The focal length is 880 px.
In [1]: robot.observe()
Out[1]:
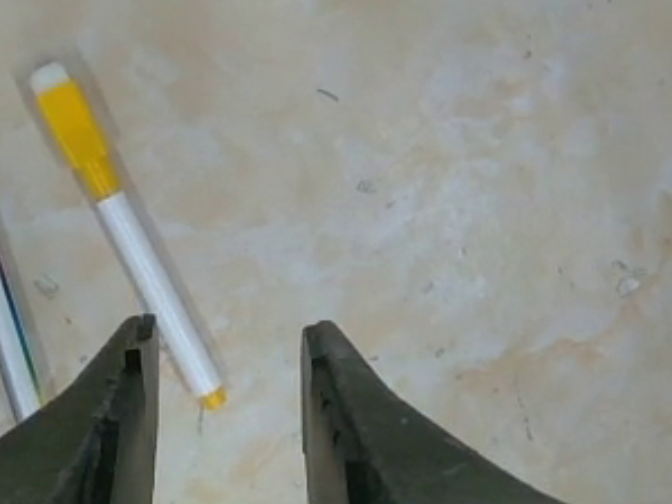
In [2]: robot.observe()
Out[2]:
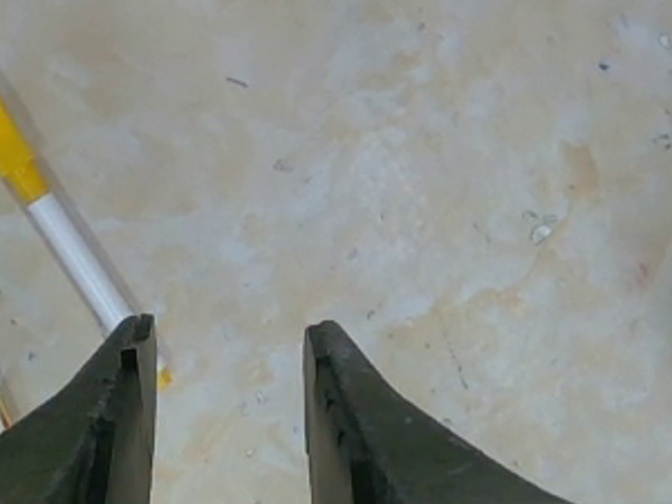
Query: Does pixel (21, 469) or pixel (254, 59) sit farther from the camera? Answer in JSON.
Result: {"answer": "pixel (254, 59)"}
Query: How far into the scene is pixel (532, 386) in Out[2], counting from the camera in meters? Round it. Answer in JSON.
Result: {"answer_m": 0.32}
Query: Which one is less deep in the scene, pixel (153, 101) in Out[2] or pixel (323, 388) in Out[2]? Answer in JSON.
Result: {"answer": "pixel (323, 388) in Out[2]"}
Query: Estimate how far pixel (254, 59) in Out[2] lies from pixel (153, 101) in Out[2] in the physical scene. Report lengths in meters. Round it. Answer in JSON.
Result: {"answer_m": 0.04}
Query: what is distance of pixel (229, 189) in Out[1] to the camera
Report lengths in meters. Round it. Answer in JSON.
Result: {"answer_m": 0.27}
